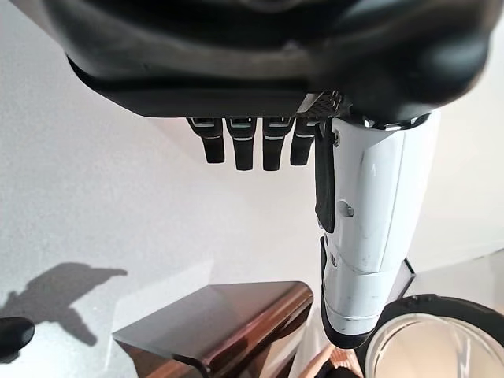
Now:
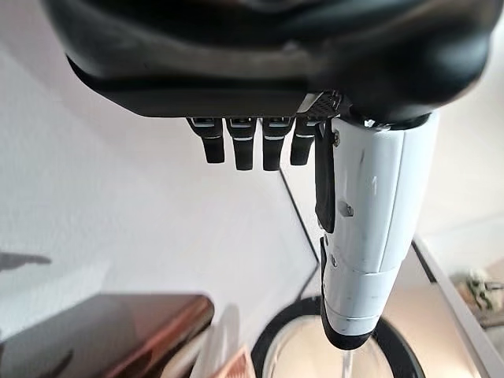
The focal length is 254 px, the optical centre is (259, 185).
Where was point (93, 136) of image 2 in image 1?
[194, 160]
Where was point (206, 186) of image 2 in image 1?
[285, 197]
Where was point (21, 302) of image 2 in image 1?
[155, 290]
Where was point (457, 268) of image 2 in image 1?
out of view
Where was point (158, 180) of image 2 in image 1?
[244, 193]
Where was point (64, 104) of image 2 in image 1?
[173, 137]
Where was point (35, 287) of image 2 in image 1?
[163, 279]
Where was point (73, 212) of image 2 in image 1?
[185, 220]
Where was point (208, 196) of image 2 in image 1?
[287, 206]
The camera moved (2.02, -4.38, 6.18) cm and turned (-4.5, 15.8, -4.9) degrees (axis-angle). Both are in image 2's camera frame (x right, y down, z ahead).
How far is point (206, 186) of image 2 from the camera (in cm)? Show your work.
Match in image 1: (285, 197)
Lens distortion: small
Without the rotation = (285, 197) rotated by (4.5, -15.8, 4.9) degrees = (214, 176)
Disparity in y = 176 − 186 = -10 px
Pixels from centre = 176 − 185 = -9 px
Depth = (focal length × move down − pixels from centre × move ahead) / disparity = (254 × (-4.38) − (-9) × 6.18) / (-10) = (-1112.52 − (-55.62)) / (-10) = -1056.9 / (-10) = 105.7 cm
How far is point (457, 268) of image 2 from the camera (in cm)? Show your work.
Match in image 1: out of view, so can't triangulate
Depth by eye ≈ 156.7 cm
